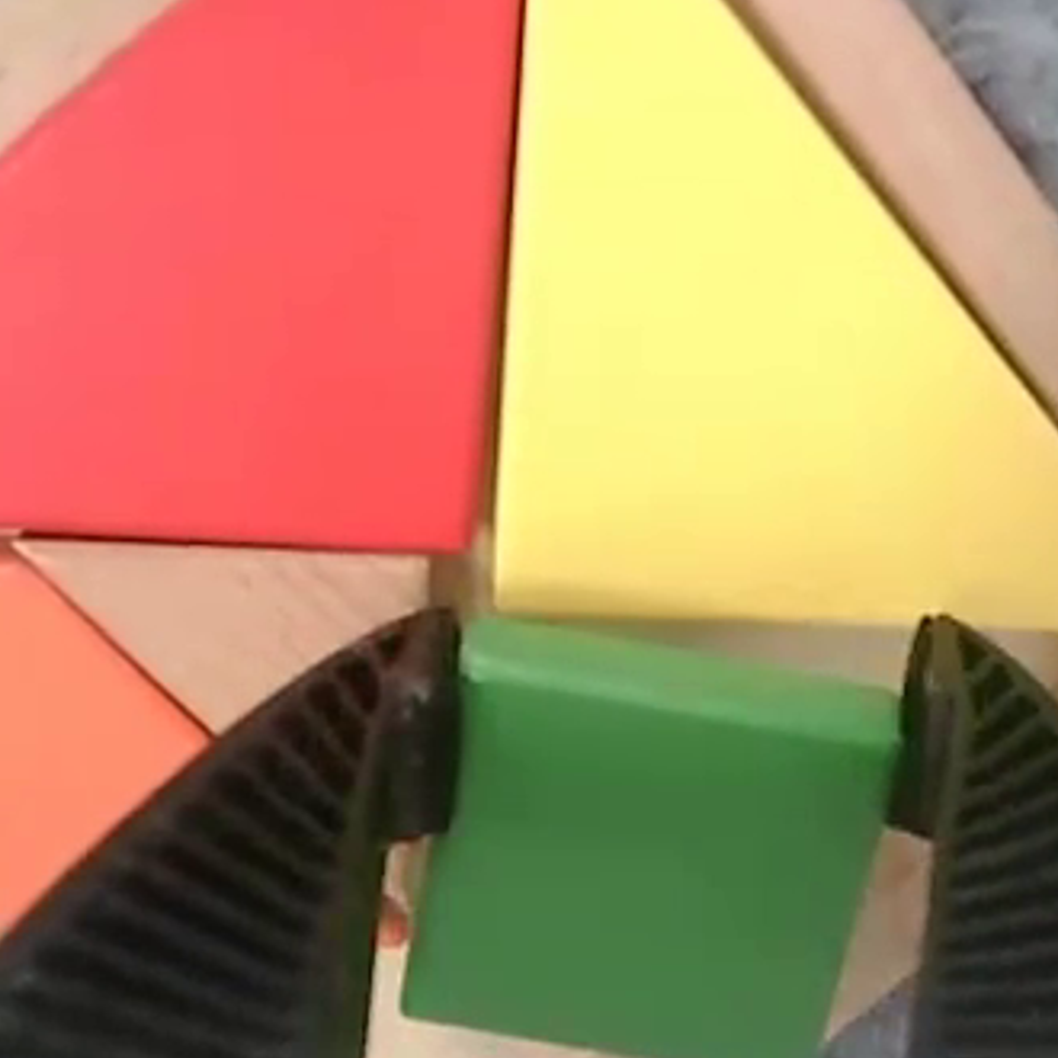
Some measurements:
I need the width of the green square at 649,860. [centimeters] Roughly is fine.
about 3 cm
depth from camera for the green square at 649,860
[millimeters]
about 119 mm
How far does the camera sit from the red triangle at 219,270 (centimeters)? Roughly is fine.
about 12 cm
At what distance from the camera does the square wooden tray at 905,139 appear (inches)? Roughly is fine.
about 5 in
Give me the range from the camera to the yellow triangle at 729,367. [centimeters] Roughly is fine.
about 13 cm
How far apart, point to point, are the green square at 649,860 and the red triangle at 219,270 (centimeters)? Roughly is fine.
about 6 cm
